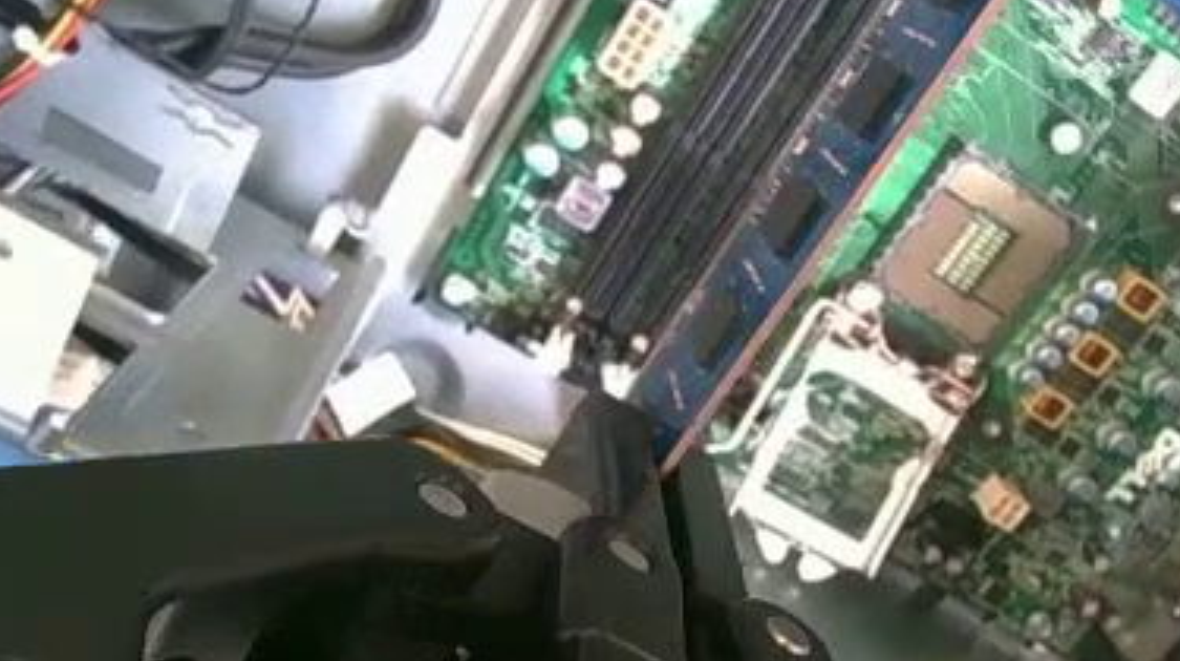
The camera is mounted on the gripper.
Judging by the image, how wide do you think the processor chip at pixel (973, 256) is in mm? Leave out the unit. 38
